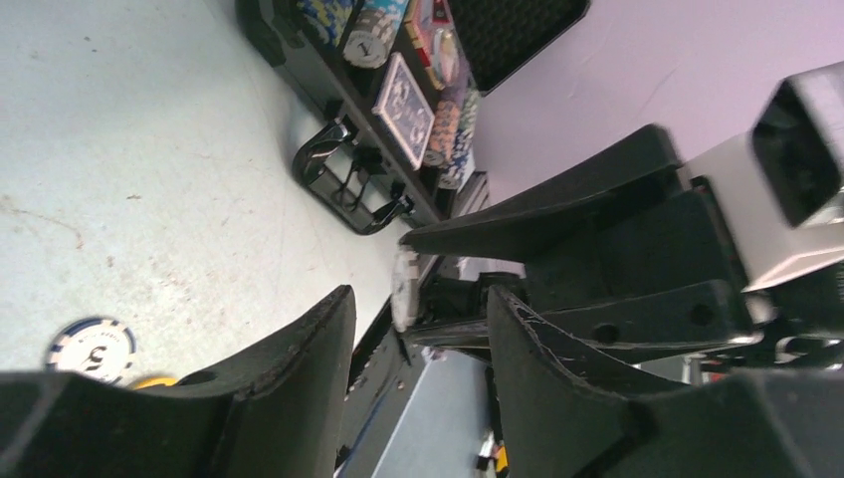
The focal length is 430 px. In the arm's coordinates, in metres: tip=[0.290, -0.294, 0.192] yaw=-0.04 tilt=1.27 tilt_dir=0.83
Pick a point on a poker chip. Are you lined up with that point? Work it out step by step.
Poker chip: at (95, 346)
Where the gripper would land if it went straight down: (110, 265)
Offset right in the image ≈ -0.010 m
Offset up in the image ≈ -0.041 m
Image right, in the arm's axes = (cos(yaw), sin(yaw)) = (cos(-0.04), sin(-0.04)) = (0.999, -0.040)
Image up, in the arm's axes = (-sin(yaw), cos(yaw)) = (0.040, 0.999)
Move = offset right × image right + offset up × image up = -0.010 × (0.999, -0.040) + (-0.041) × (0.040, 0.999) = (-0.012, -0.041) m
Target = tip + move = (0.290, -0.294) + (-0.012, -0.041) = (0.278, -0.335) m
Length of the move = √((-0.012)² + (-0.041)²) = 0.043 m
Lined up (within 0.02 m)? 0.043 ≥ 0.02, so no
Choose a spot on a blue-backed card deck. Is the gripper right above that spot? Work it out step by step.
Blue-backed card deck: at (402, 109)
Where the gripper would land if it went straight down: (110, 265)
Offset right in the image ≈ 0.223 m
Offset up in the image ≈ 0.123 m
Image right, in the arm's axes = (cos(yaw), sin(yaw)) = (cos(-0.04), sin(-0.04)) = (0.999, -0.040)
Image up, in the arm's axes = (-sin(yaw), cos(yaw)) = (0.040, 0.999)
Move = offset right × image right + offset up × image up = 0.223 × (0.999, -0.040) + 0.123 × (0.040, 0.999) = (0.228, 0.114) m
Target = tip + move = (0.290, -0.294) + (0.228, 0.114) = (0.518, -0.180) m
Length of the move = √(0.228² + 0.114²) = 0.255 m
Lined up (within 0.02 m)? 0.255 ≥ 0.02, so no
